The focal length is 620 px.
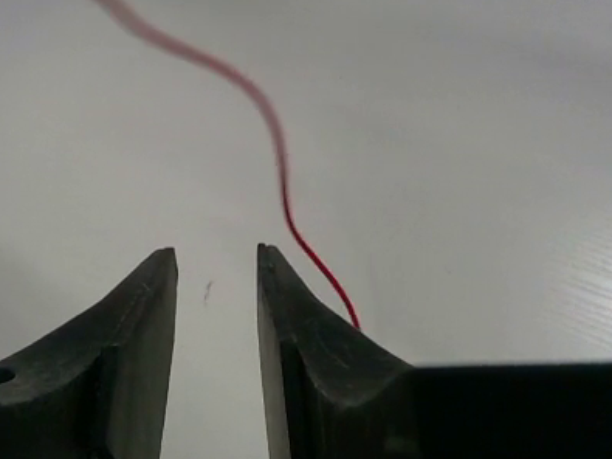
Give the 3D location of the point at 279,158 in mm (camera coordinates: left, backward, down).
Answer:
(16, -368, -43)

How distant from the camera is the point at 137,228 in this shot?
384mm

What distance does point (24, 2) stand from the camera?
0.502 m

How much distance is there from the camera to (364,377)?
0.076 meters

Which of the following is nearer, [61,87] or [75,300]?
[75,300]

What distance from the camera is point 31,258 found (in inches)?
15.88

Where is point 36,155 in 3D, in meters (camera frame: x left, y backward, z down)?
(0.201, -0.434, -0.054)

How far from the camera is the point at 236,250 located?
0.356 m

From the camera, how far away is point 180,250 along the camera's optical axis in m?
0.368

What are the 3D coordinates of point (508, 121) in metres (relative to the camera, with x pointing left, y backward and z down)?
(-0.106, -0.331, -0.057)

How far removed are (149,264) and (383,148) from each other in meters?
0.238

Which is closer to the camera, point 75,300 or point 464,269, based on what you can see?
point 464,269

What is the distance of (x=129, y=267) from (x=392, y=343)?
168 millimetres

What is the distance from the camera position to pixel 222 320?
345mm

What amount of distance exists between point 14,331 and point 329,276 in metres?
0.214

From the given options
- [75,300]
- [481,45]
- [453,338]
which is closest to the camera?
[453,338]

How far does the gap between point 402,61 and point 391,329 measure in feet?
0.515

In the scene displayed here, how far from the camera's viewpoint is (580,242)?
0.301 metres

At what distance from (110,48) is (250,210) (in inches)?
7.53

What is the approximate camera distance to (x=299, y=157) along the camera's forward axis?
363 millimetres

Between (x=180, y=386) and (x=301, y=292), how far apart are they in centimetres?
24.8

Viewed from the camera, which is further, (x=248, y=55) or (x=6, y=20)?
(x=6, y=20)

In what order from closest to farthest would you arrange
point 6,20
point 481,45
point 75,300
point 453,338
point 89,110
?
point 453,338 < point 481,45 < point 75,300 < point 89,110 < point 6,20
